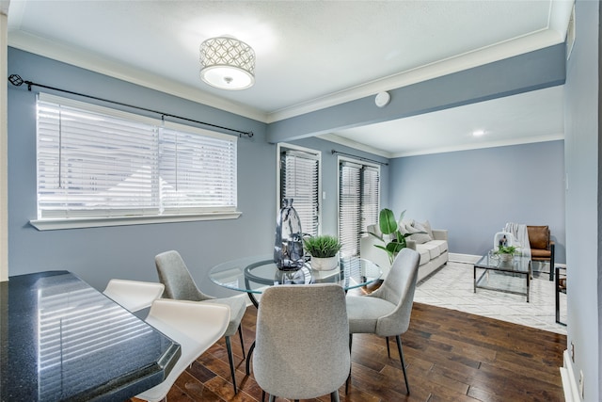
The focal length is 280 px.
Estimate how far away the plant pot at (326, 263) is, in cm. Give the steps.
Endpoints: (310, 263), (338, 262)
True span ≈ 20.3 cm
Apparent span = √((338 − 310)² + (263 − 262)²) = 28 px
Depth = focal length × true span / apparent span = 280 × 20.3 / 28 = 203.0 cm
